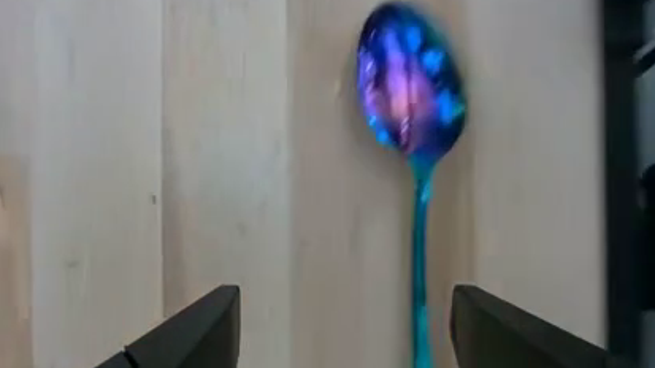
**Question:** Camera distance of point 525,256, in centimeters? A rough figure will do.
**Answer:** 22 cm

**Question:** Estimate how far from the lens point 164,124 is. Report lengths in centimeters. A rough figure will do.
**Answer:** 18 cm

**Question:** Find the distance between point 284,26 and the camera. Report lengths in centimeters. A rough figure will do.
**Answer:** 20 cm

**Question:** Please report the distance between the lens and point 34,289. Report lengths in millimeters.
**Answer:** 169 mm

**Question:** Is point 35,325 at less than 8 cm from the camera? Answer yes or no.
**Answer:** No

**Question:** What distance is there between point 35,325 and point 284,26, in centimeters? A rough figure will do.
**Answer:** 14 cm

